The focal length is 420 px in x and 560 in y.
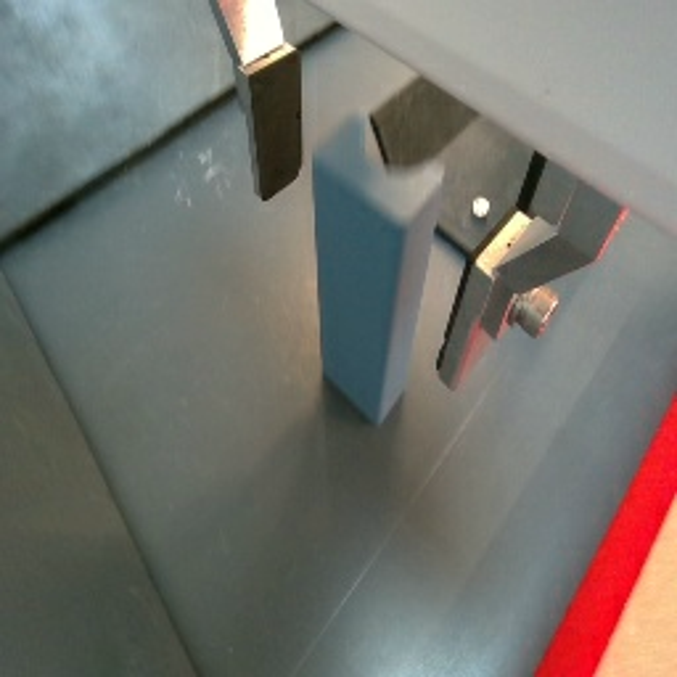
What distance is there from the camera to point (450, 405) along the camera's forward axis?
20.7cm

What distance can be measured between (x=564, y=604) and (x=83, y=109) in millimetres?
337

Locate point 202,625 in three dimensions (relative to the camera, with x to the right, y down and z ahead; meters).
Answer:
(-0.052, 0.086, 0.165)

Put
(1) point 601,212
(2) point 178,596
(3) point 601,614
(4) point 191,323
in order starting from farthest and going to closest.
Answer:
1. (4) point 191,323
2. (2) point 178,596
3. (3) point 601,614
4. (1) point 601,212

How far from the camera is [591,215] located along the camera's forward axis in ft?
0.27

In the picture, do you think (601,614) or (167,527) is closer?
(601,614)

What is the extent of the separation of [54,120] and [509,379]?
0.30 meters

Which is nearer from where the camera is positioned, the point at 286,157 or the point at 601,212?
the point at 601,212

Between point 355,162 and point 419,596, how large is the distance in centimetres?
13.0

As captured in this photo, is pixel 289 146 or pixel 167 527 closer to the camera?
pixel 289 146

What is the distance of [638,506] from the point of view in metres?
0.16

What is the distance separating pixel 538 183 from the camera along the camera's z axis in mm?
195

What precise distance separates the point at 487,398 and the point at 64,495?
19.3 centimetres

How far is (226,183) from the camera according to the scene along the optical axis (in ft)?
0.92

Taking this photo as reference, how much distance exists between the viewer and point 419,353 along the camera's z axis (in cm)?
22.0

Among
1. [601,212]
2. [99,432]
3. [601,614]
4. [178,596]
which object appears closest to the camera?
[601,212]

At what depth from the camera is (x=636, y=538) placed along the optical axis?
14.7 centimetres

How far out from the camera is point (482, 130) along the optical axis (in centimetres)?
29.3

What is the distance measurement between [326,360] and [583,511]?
127 millimetres

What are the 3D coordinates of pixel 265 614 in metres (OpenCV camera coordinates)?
(-0.026, 0.083, 0.167)

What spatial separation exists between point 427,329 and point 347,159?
112mm

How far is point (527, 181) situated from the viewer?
0.650 feet

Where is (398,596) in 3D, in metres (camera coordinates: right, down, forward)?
(0.028, 0.079, 0.169)
